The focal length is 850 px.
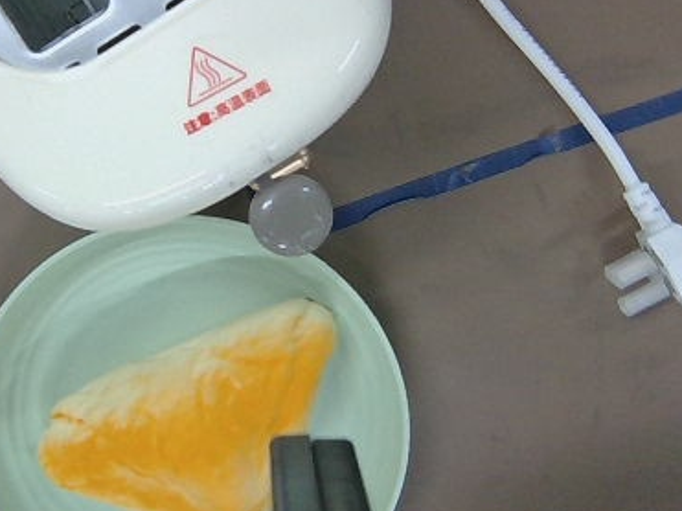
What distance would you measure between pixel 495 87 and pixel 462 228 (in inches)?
2.58

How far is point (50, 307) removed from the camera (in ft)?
1.242

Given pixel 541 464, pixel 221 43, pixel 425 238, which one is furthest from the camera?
pixel 541 464

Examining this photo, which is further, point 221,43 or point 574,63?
point 574,63

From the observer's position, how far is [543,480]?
1.394 ft

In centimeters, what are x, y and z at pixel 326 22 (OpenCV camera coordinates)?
(-0.4, -6.2, 22.2)

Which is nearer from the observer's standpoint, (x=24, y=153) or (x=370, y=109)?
(x=24, y=153)

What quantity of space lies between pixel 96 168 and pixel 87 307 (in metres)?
0.171

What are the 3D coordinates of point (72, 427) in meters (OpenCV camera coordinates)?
(-0.117, 0.075, 0.370)

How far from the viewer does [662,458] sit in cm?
42.7

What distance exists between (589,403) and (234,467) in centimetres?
17.0

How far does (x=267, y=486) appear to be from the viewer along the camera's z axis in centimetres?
37.7

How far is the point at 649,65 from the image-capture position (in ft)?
1.260

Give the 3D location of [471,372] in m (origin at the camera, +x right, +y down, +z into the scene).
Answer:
(0.060, 0.054, 0.411)

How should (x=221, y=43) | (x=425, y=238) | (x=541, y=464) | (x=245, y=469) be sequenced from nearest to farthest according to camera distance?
1. (x=221, y=43)
2. (x=245, y=469)
3. (x=425, y=238)
4. (x=541, y=464)

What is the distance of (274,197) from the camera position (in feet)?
0.807

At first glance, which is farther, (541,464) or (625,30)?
(541,464)

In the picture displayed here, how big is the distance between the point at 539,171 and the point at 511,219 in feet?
0.081

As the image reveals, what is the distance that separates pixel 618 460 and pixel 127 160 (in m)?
0.299

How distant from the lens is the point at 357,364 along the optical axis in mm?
399

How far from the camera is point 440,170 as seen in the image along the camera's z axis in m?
0.388

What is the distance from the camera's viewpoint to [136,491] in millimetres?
378

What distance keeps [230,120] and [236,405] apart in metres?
0.169
